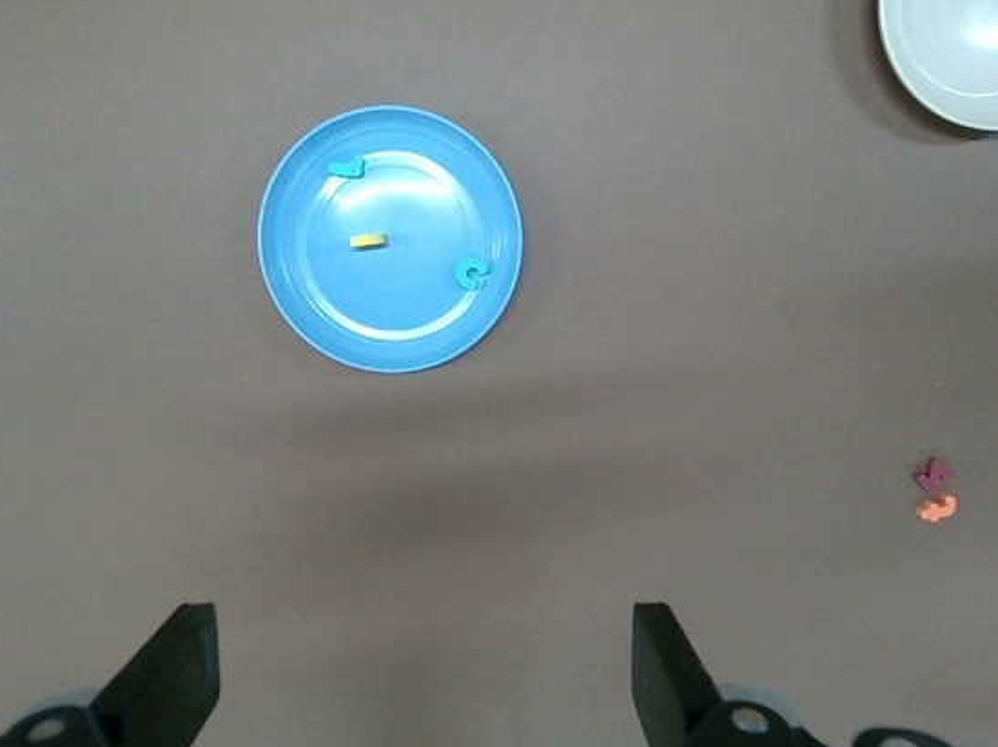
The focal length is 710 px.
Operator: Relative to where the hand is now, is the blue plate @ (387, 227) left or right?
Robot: That's left.
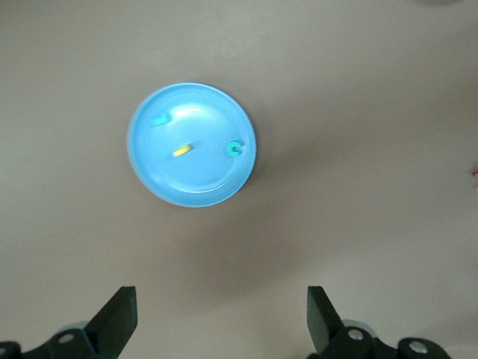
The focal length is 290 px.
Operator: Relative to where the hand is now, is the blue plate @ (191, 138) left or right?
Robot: That's left.
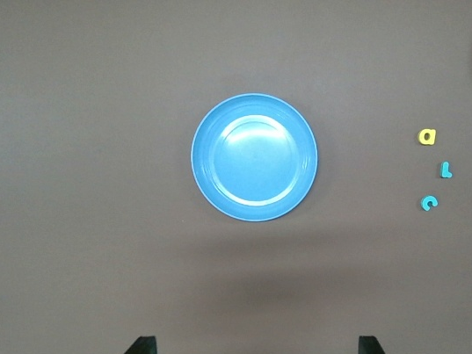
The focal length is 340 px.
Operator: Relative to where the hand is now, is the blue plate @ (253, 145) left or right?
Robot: That's left.
